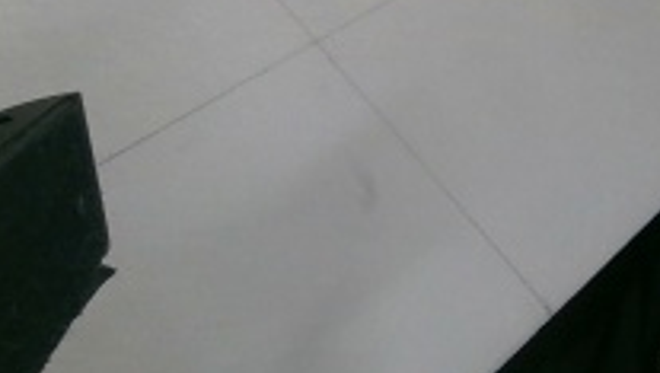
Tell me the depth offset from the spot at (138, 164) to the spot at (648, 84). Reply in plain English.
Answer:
The depth gap between the spot at (138, 164) and the farther spot at (648, 84) is 45 millimeters.
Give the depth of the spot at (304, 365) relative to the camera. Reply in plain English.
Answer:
The z-distance from the camera to the spot at (304, 365) is 173 millimeters.
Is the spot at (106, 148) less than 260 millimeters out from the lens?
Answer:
Yep.
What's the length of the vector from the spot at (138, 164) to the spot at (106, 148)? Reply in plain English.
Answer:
The Euclidean distance from the spot at (138, 164) to the spot at (106, 148) measures 9 millimeters.
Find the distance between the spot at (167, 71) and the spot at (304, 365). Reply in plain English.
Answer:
Straight-line distance, the spot at (167, 71) to the spot at (304, 365): 91 millimeters.
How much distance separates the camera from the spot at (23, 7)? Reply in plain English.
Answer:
Relative to the camera, the spot at (23, 7) sits at a depth of 201 millimeters.
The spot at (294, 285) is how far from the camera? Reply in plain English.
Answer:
Judging by eye, the spot at (294, 285) is 181 millimeters from the camera.
